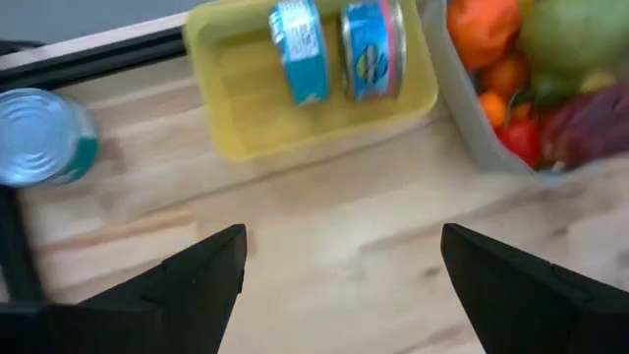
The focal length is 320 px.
In image terms, which way, left or right, should the gripper shift to go from the round metal can @ (x=49, y=133) over to the blue-labelled can @ (x=293, y=19)? Answer in JSON.
=> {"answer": "right"}
Cutting a strip off one side of this photo to lose the round metal can @ (x=49, y=133) but keep the tuna can @ (x=371, y=40), which side should I cut, left or right? Answer in JSON.
=> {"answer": "left"}
Reading the picture as a north-up map, is the round metal can @ (x=49, y=133) further south than the tuna can @ (x=371, y=40)? Answer in JSON.
=> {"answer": "yes"}
If the robot collected items in top-down order as shown in the photo, which of the tuna can @ (x=371, y=40) or the round metal can @ (x=49, y=133) would be collected earlier? Answer in JSON.
=> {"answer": "the tuna can"}
